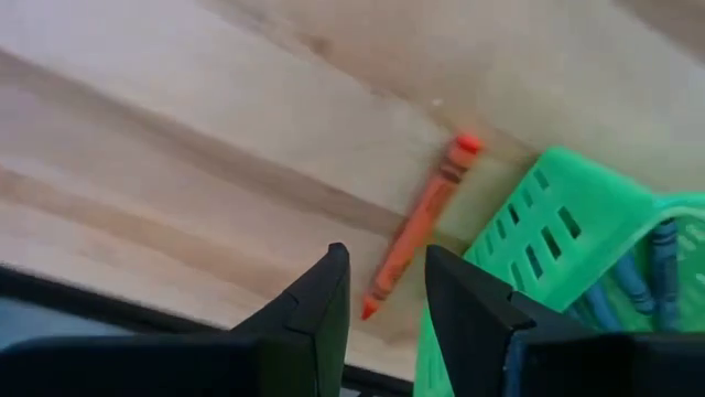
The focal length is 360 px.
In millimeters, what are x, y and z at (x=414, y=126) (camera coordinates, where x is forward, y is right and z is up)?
(116, 18, 24)

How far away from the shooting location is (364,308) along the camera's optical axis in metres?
0.162

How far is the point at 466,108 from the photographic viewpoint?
0.372ft

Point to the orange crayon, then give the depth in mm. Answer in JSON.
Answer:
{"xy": [421, 224], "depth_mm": 132}

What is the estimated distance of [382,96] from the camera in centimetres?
11.1

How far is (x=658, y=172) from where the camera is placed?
0.417 feet

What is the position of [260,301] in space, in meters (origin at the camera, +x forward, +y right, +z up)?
(0.162, -0.045, -0.047)

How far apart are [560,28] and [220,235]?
134 millimetres

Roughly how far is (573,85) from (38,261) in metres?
0.212

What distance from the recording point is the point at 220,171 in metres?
0.125

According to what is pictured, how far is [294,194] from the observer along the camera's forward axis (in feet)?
0.427

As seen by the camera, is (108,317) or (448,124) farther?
(108,317)

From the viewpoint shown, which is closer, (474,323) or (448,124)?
(474,323)

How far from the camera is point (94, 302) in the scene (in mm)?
159

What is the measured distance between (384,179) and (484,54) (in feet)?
0.165

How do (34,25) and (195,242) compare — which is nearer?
(34,25)

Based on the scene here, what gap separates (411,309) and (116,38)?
15.0 centimetres

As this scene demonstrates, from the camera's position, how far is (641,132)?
118 mm
